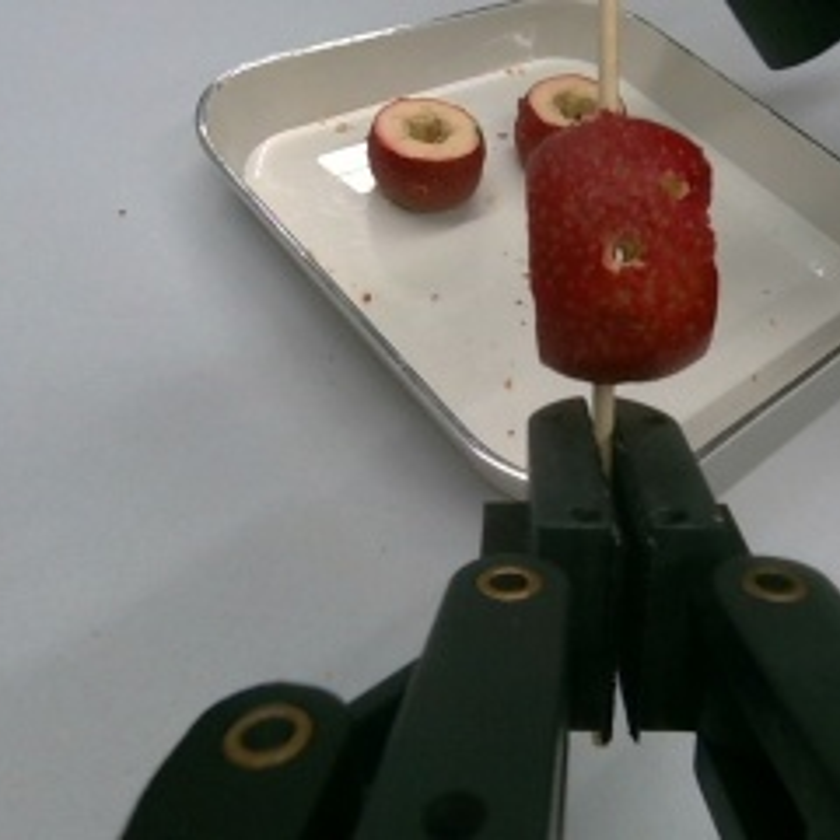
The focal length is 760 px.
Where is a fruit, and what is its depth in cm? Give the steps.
Location: (428, 145)
Edge pixels: (369, 155), (484, 155)
Size in pixels = 484 - 369 = 115 px
Real size ~ 2.8 cm
Depth = focal length * real size / size in pixels = 760 * 2.8 / 115 = 18.5 cm
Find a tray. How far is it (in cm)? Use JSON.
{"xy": [824, 253], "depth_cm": 21.6}
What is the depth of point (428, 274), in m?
0.182
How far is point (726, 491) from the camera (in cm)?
16.5
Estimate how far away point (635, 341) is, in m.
0.081
